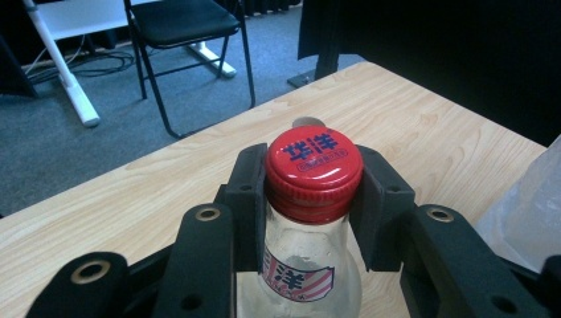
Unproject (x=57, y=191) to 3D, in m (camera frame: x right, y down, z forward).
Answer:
(-0.813, 0.117, 1.038)

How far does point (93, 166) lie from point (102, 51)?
3.205 ft

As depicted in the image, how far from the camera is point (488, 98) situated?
113.1 cm

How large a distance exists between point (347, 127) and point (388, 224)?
36.0 cm

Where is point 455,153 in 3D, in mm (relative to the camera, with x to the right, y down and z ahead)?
(245, -9, 399)

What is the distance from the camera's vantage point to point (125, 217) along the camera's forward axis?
298 millimetres

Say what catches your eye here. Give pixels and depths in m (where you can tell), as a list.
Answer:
- red cap (314, 159): 0.088 m
- clear glass bottle (311, 265)

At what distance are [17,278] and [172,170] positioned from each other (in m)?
0.166

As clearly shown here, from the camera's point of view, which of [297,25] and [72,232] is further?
[297,25]

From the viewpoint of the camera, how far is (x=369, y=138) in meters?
0.410

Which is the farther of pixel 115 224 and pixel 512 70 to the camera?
pixel 512 70

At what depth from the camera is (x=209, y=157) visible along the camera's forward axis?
36.7 centimetres

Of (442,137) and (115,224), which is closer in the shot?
(115,224)

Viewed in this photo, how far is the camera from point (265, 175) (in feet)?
0.297

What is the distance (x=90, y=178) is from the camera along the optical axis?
1090 mm

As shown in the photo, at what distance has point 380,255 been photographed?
0.266 feet

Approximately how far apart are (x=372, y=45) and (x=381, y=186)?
154.7 centimetres

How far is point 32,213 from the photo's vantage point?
0.970ft
